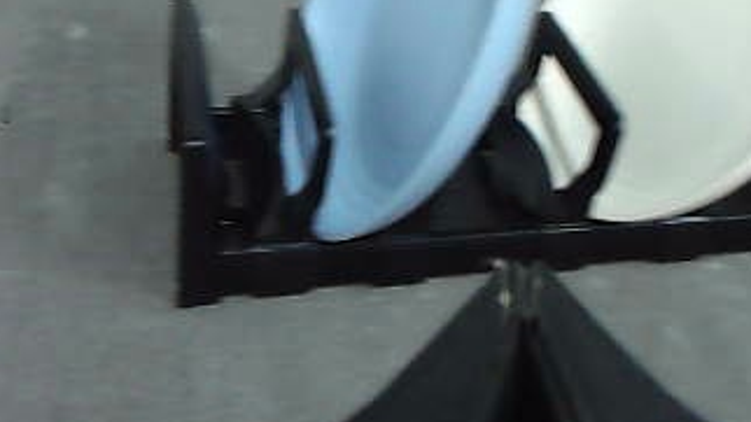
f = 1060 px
- How far away from the fingertips is the blue plate at 427,3?
a: 6.4 inches b: 29.6 inches c: 3.0 inches d: 13.8 inches
- d
- How far does the TCP still need to travel forward to reach the level of the white plate at 726,57?
a: 24.7 inches b: 14.3 inches c: 8.2 inches d: 4.7 inches
- b
- Where is the rack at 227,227 left-right relative to the gripper fingers, and how far?
a: left 4.8 inches b: right 4.8 inches
- a
- Left of the end effector or right of it, where's the white plate at 726,57?
a: left b: right
- b
